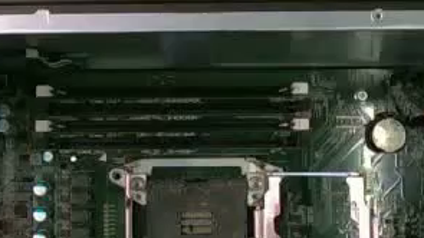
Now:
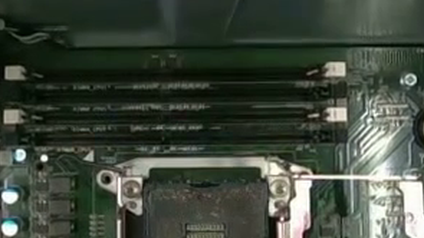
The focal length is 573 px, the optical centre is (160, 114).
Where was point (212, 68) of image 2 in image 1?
[202, 86]
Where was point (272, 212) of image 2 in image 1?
[250, 203]
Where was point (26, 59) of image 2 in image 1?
[52, 79]
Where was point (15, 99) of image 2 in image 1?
[43, 111]
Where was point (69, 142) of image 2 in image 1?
[87, 146]
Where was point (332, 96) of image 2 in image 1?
[298, 109]
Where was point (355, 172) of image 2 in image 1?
[317, 170]
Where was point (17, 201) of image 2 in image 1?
[46, 193]
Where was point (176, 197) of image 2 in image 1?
[173, 190]
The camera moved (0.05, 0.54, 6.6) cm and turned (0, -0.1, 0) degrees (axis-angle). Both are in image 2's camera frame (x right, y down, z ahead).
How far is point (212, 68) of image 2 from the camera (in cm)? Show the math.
Match in image 1: (202, 86)
Lens distortion: small
Without the rotation = (202, 86) rotated by (0, 0.1, 0) degrees = (203, 86)
Disparity in y = 86 − 68 = 18 px
Pixels from centre = 86 − 114 = -28 px
Depth = (focal length × move down − pixels from centre × move ahead) ÷ disparity = (573 × 0.54 − (-28) × 6.6) ÷ 18 = (309.42 − (-184.8)) ÷ 18 = 494.22 ÷ 18 = 27.5 cm
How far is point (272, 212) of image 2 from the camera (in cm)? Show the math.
Match in image 1: (250, 203)
Lens distortion: small
Without the rotation = (250, 203) rotated by (0, 0.1, 0) degrees = (251, 203)
Disparity in x = 251 − 272 = -21 px
Pixels from centre = 251 − 160 = 91 px
Depth = (focal length × move right − pixels from centre × move ahead) ÷ disparity = (573 × 0.05 − 91 × 6.6) ÷ (-21) = (28.65 − 600.6) ÷ (-21) = -571.95 ÷ (-21) = 27.2 cm
